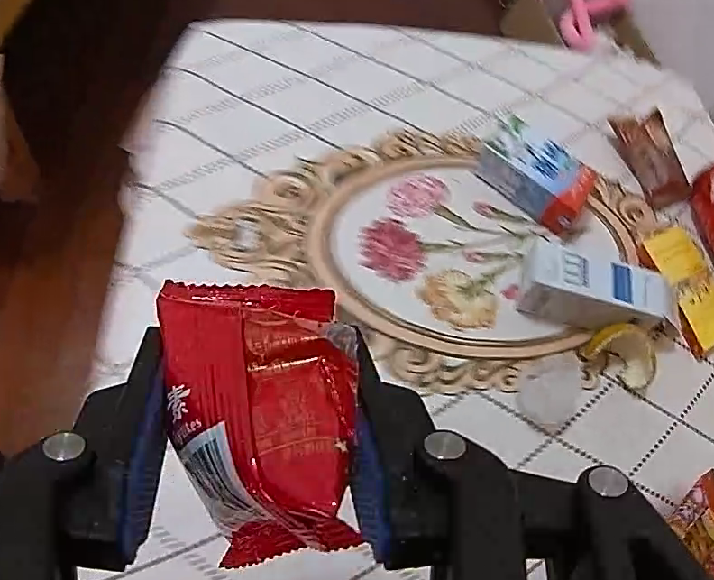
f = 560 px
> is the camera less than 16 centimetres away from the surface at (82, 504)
yes
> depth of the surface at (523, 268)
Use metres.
~0.369 metres
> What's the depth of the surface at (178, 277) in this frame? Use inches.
~13.0 inches
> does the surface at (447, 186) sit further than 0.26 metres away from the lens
yes
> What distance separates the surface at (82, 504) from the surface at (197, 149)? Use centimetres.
~35.0 centimetres
